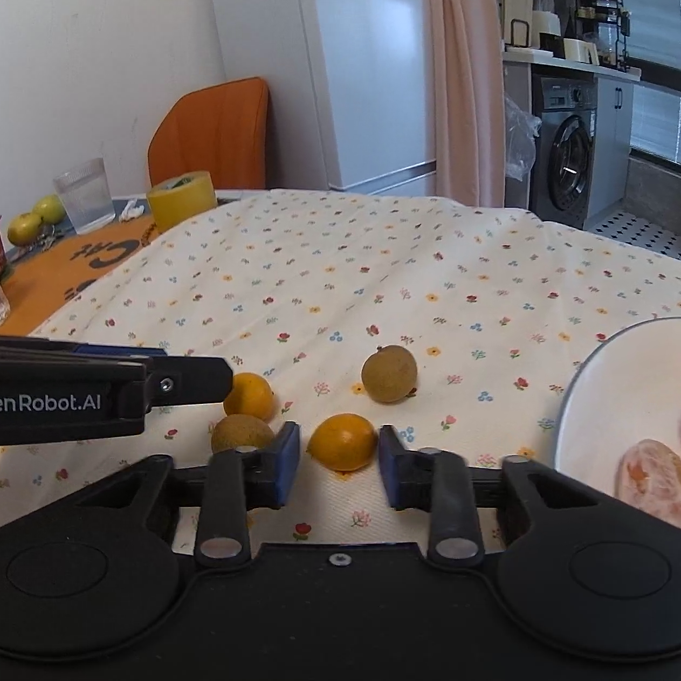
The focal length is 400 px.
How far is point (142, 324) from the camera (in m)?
0.27
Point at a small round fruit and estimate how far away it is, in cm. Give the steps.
Position in the image: (342, 443)
Endpoints: (331, 468), (357, 415)
Size in the image = sqrt((357 - 331)^2 + (468 - 415)^2) = 59 px
Actual size: about 2.5 cm
Depth = focal length * actual size / size in the image = 400 * 2.5 / 59 = 16.9 cm
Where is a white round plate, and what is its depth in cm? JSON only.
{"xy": [644, 383], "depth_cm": 14.5}
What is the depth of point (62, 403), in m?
0.08
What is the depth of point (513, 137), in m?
1.10
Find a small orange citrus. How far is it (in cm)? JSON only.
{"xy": [252, 397], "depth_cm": 17.9}
